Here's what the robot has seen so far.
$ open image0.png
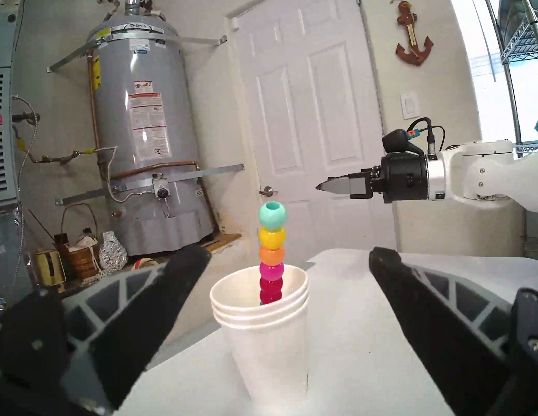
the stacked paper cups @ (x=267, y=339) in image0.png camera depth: 19 cm
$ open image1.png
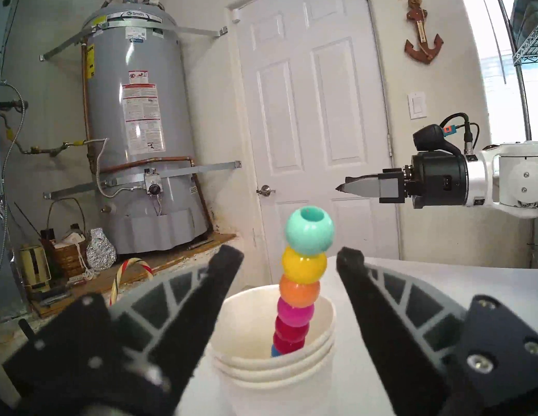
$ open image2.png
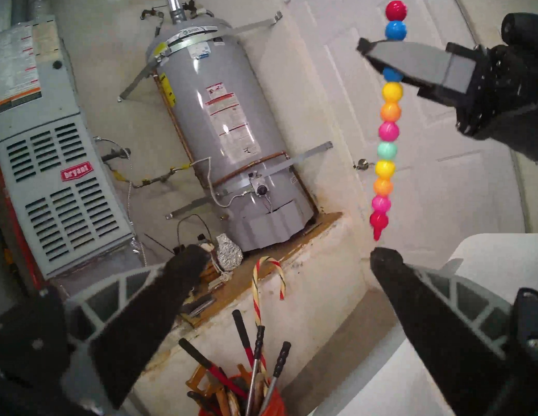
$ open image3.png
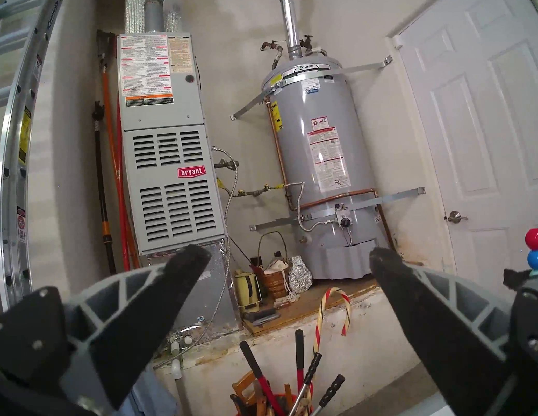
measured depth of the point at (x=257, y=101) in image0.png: 152 cm
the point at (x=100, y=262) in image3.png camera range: 126 cm
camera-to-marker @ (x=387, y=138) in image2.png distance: 19 cm
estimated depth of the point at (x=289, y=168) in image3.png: 160 cm
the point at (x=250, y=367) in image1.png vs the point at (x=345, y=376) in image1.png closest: the point at (x=250, y=367) in image1.png
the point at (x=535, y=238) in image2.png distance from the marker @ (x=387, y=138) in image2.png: 48 cm
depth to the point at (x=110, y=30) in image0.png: 126 cm
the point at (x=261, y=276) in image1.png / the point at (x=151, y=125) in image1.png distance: 112 cm
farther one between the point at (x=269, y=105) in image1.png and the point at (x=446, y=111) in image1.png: the point at (x=269, y=105) in image1.png
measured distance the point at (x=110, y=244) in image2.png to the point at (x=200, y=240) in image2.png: 70 cm
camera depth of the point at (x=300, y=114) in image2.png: 158 cm
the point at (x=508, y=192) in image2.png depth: 92 cm
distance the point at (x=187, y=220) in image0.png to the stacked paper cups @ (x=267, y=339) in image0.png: 134 cm
